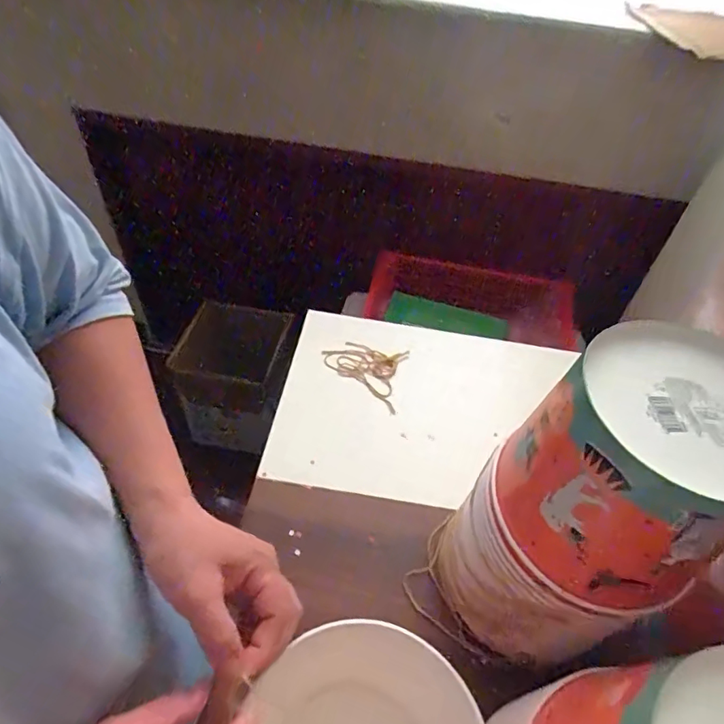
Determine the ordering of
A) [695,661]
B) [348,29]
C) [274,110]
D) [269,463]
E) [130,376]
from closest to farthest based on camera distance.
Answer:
1. [695,661]
2. [130,376]
3. [269,463]
4. [348,29]
5. [274,110]

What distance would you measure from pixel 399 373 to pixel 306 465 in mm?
189

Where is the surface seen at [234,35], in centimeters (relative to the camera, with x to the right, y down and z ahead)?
(-23.1, -59.1, 93.5)

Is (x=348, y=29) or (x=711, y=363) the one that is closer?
(x=711, y=363)

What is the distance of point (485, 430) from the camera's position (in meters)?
0.629

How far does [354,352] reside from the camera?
70.3 cm

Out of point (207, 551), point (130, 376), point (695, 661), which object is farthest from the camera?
point (130, 376)

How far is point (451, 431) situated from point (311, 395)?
18.5 cm

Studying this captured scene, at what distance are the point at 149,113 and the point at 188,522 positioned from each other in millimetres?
989

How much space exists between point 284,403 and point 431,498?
21.8 cm

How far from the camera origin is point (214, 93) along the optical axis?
1.001 metres

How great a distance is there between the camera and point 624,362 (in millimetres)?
323

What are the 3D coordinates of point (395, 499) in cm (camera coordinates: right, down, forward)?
(3.8, 15.6, 57.0)

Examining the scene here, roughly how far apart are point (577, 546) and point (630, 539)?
0.115 ft

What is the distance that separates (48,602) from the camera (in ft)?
0.767

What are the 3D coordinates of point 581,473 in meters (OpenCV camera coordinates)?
(0.130, 0.067, 0.298)

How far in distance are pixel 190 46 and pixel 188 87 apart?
0.075 metres

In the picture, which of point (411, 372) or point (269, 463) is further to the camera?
point (411, 372)

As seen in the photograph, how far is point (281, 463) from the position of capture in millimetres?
591

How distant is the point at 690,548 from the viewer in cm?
28.5

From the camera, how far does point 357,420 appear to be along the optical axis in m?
0.639

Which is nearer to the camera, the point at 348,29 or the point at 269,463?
the point at 269,463

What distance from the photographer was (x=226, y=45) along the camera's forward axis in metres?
0.951
